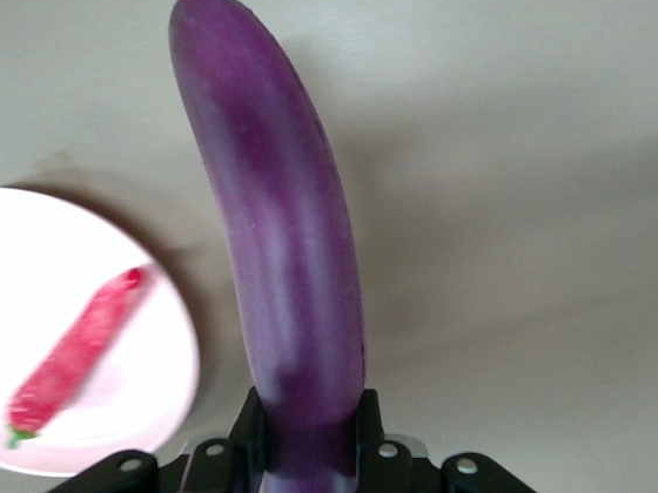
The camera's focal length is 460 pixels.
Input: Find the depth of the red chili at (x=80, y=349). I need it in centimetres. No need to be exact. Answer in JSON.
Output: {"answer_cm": 28}
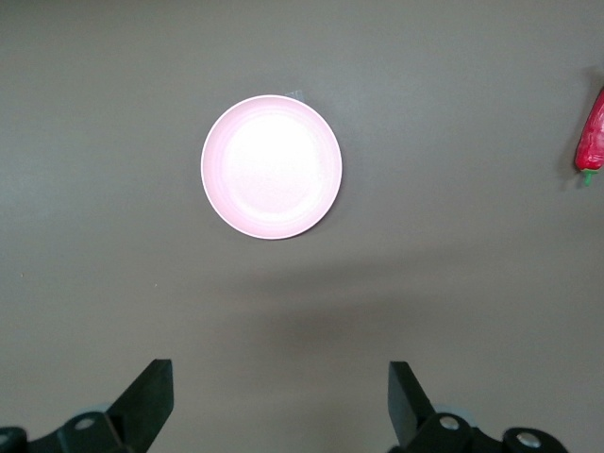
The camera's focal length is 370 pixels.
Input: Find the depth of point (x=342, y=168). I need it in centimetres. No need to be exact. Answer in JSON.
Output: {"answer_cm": 52}
